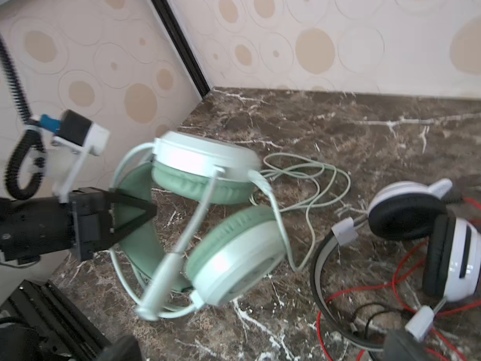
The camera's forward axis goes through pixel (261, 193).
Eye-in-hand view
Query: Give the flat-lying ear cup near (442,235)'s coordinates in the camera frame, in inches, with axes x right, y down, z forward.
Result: [8.3, 1.7, 12.2]
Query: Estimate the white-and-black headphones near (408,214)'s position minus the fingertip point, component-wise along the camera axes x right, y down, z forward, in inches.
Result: [7.8, -1.0, 10.4]
